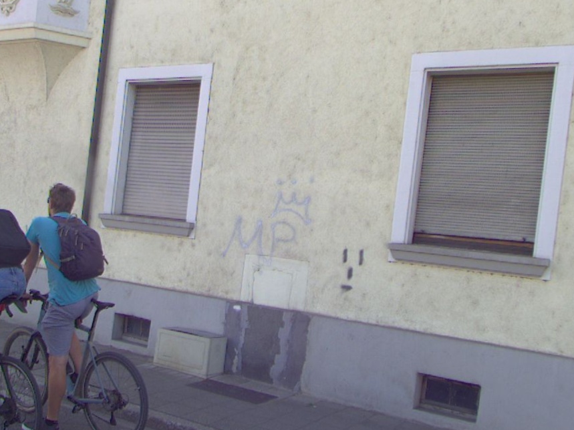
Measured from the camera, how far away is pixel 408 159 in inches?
274

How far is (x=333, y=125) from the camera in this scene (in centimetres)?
737

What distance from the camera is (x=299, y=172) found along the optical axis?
24.7 feet

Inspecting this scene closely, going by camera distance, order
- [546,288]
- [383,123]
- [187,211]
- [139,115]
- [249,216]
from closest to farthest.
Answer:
[546,288] < [383,123] < [249,216] < [187,211] < [139,115]

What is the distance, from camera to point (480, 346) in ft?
21.0

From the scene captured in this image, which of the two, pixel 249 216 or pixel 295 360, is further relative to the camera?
pixel 249 216

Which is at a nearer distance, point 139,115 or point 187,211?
point 187,211

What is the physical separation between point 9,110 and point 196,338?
4.99 metres

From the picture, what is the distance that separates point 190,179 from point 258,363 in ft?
7.78

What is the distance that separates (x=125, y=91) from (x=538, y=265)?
18.2ft

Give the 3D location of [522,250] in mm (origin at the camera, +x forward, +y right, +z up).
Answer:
(6531, 2242, -334)

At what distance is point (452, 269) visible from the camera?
21.8ft

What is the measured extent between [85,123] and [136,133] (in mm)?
839

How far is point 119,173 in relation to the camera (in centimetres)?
878

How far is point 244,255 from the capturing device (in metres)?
7.74

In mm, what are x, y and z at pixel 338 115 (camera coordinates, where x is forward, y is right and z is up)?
(7372, 549, 1045)

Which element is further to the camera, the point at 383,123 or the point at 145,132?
the point at 145,132

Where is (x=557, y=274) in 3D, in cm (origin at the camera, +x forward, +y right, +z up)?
(624, 246, -54)

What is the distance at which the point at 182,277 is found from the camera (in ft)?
26.5

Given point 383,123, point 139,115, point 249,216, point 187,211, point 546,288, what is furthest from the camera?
point 139,115

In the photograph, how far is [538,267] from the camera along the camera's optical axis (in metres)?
6.20

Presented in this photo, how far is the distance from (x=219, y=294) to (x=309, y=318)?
1231 millimetres

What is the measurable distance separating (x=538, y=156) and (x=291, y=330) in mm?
3023
